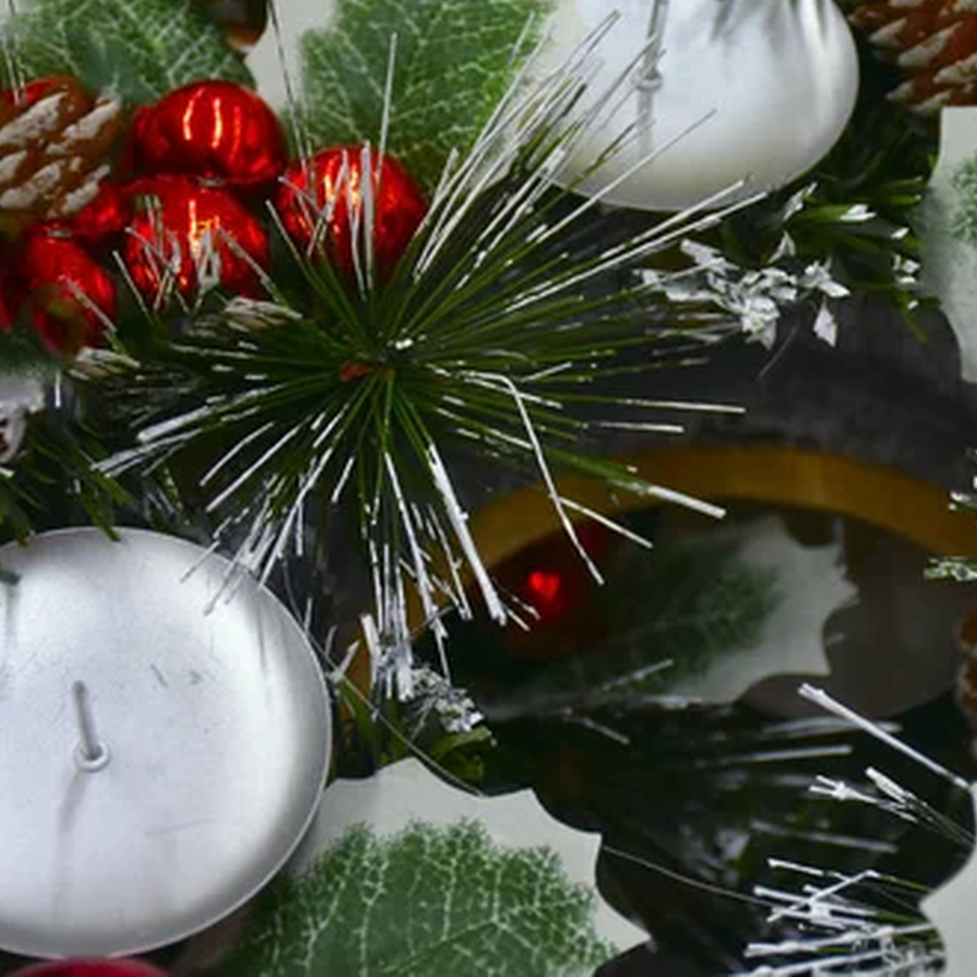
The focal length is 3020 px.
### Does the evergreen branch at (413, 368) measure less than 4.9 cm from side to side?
No.

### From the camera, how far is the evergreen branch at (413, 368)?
Approximately 42.7 cm.

